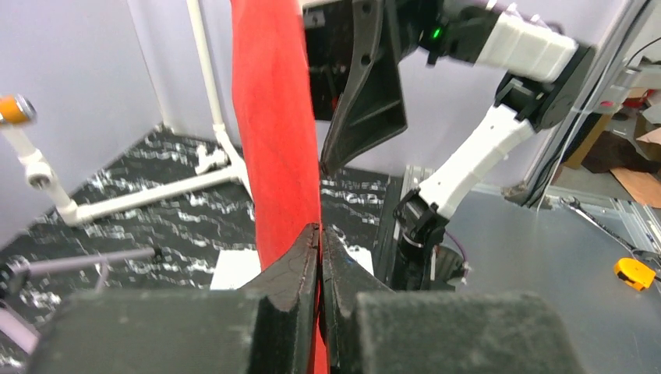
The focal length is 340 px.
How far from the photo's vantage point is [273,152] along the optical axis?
152 millimetres

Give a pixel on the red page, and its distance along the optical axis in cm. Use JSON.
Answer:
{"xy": [277, 117], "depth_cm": 14.5}

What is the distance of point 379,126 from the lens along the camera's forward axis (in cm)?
26.2

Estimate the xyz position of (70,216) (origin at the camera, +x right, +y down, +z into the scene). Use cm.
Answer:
(-51.8, 5.3, 67.9)

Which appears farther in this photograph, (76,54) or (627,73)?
(76,54)

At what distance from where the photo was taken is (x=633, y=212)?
79.4cm

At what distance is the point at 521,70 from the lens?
1.410 feet

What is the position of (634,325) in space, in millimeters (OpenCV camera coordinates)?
(540, 235, 580)

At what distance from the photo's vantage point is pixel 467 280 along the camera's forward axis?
2.086ft

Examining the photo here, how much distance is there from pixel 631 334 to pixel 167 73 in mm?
1158

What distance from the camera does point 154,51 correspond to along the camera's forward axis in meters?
0.881

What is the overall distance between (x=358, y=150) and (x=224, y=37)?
685 millimetres

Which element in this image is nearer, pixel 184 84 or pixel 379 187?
pixel 379 187

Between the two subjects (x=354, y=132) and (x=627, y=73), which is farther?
(x=627, y=73)

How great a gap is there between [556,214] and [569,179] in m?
1.658

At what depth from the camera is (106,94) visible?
0.820 metres

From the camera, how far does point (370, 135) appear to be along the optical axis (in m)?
0.259

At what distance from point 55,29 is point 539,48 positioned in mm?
869
